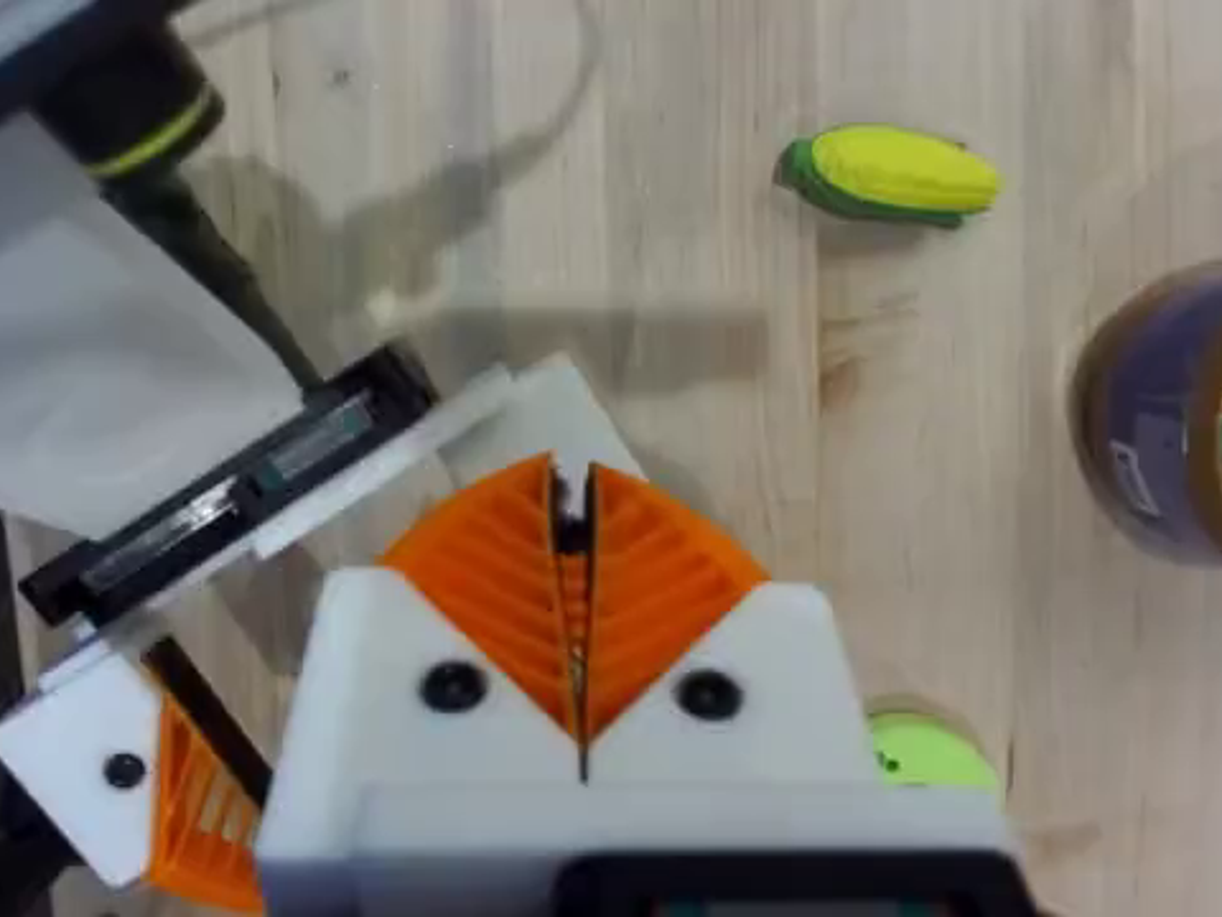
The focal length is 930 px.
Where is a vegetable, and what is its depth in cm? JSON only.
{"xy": [892, 174], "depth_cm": 37.6}
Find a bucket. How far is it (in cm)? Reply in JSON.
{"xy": [1159, 436], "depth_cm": 35.6}
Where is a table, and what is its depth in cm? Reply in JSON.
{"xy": [754, 332], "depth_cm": 41.1}
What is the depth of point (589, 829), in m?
0.10
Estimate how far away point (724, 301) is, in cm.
40.9
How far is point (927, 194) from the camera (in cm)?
38.1
